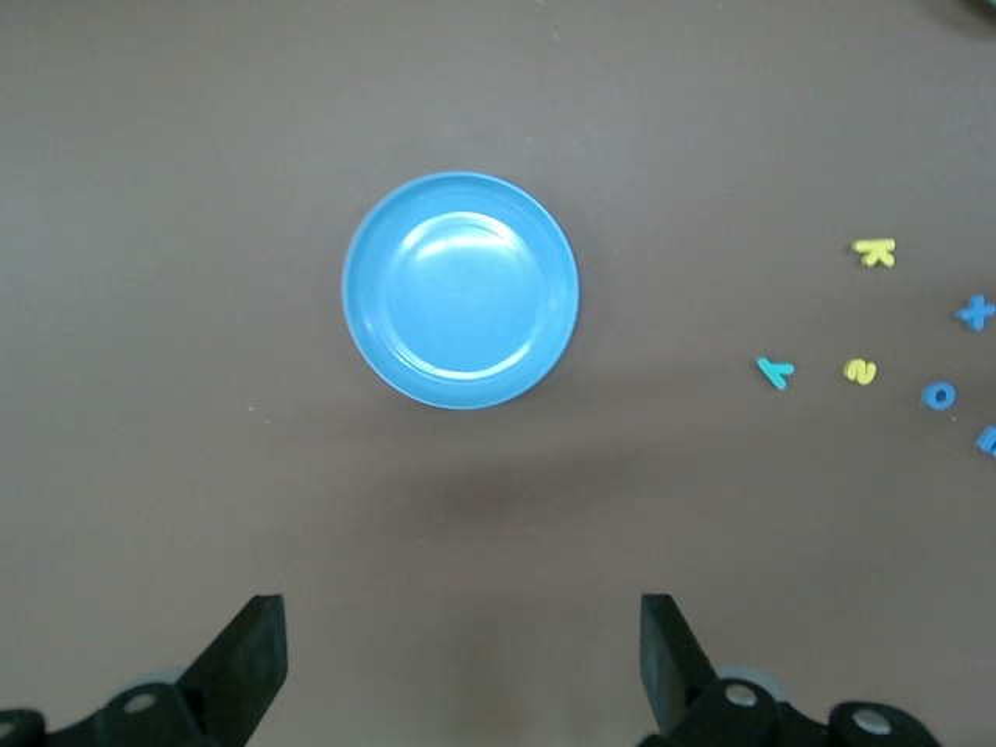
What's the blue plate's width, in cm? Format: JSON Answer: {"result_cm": 19.7}
